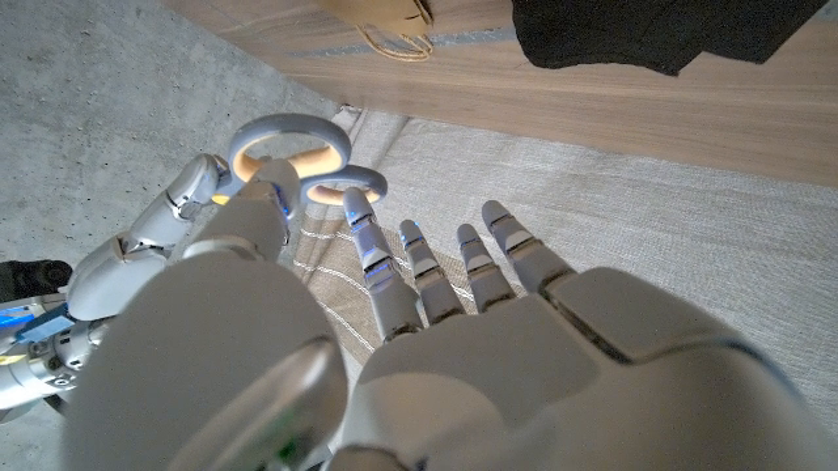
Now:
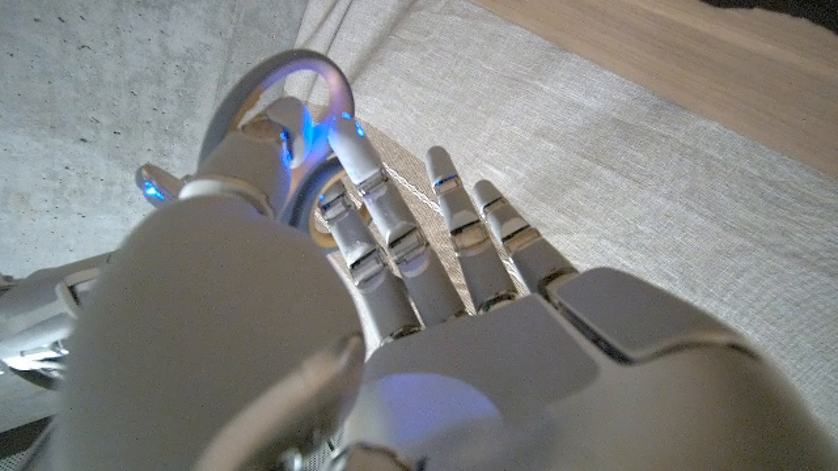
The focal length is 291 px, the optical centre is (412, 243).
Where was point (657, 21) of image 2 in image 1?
[558, 95]
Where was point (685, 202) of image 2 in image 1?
[652, 224]
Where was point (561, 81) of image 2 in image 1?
[520, 157]
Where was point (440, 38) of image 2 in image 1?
[422, 150]
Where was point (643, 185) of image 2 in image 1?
[610, 218]
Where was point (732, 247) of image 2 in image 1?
[709, 254]
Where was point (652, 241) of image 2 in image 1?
[637, 265]
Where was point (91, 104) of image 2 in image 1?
hidden
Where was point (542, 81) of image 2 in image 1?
[506, 161]
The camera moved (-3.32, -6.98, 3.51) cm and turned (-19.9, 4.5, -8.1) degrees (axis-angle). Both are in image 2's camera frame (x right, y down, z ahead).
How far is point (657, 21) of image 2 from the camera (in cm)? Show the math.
Same point in image 1: (558, 95)
Lens distortion: small, but non-square pixels can throw off triangulation
Depth by eye: about 24.5 cm
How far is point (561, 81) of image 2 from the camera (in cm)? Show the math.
Same point in image 1: (520, 157)
Lens distortion: small, but non-square pixels can throw off triangulation
Depth by eye: about 43.1 cm
